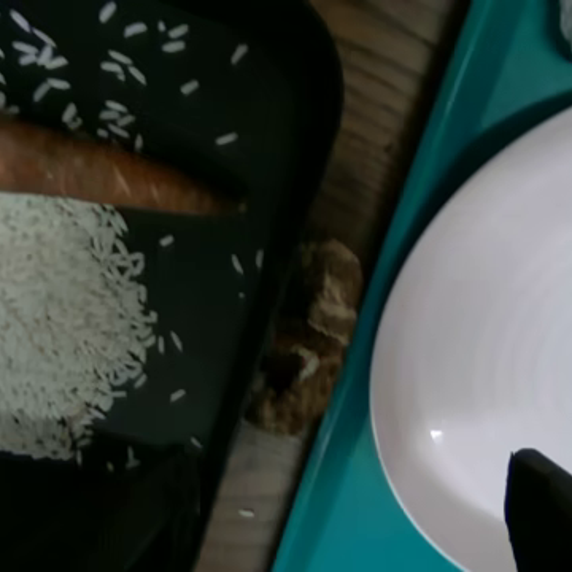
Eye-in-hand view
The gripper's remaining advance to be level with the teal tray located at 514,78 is 3.5in.
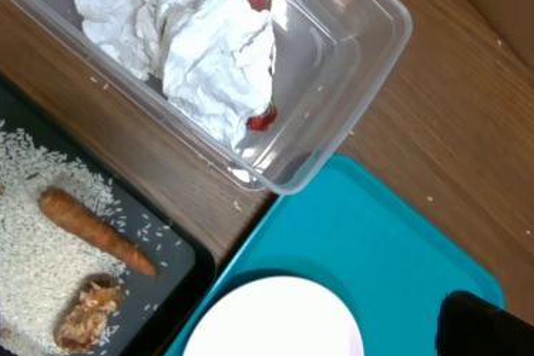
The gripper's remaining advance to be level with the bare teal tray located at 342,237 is 12.4in.
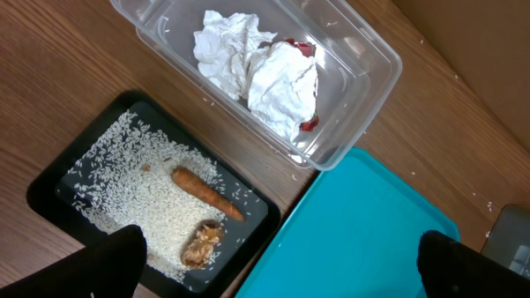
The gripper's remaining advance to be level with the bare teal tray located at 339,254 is 10.5in.
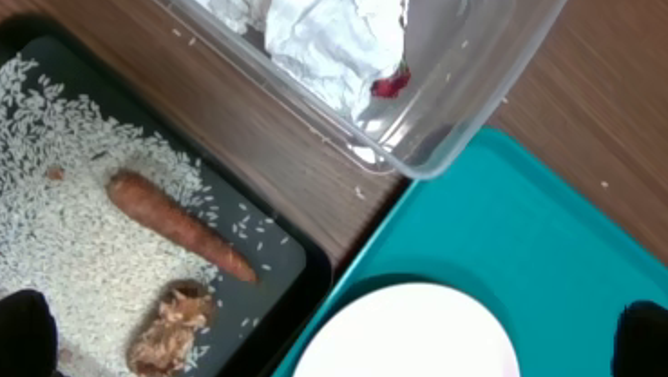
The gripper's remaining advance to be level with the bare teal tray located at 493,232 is 12.4in.
